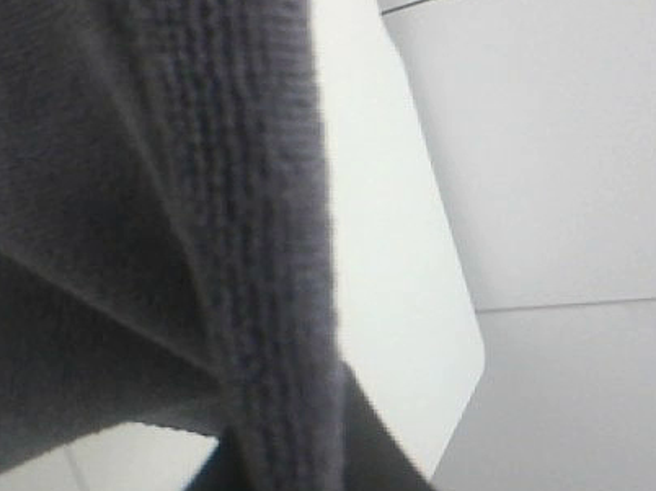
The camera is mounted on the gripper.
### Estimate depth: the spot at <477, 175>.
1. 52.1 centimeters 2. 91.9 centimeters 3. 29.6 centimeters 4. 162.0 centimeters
2. 91.9 centimeters

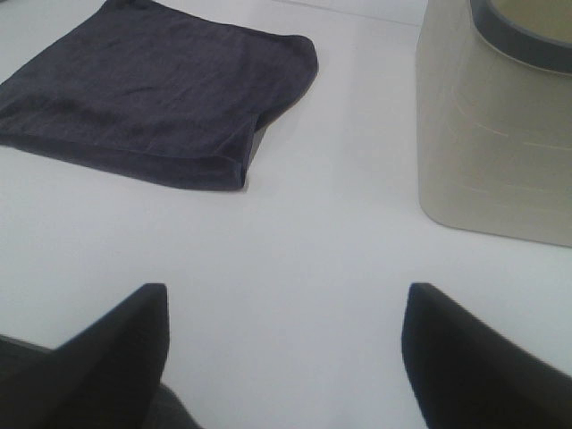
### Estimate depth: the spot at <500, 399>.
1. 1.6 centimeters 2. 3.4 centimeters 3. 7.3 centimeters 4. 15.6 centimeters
3. 7.3 centimeters

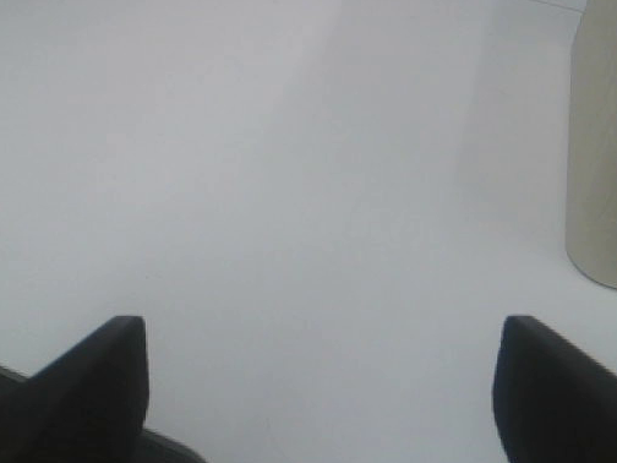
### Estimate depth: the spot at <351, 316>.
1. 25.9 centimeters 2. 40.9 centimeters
2. 40.9 centimeters

